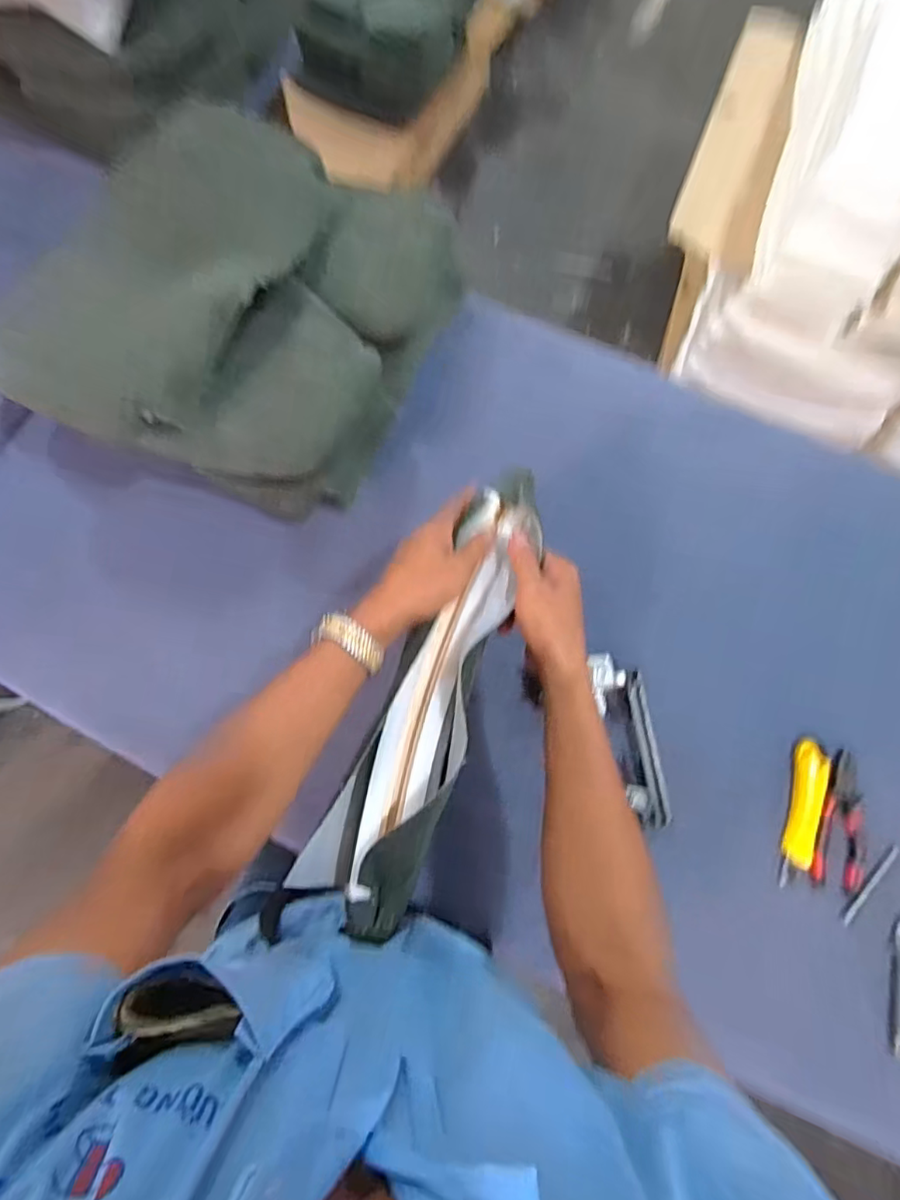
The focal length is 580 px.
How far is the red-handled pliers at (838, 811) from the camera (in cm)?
63.7
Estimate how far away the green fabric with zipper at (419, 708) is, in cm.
48.6
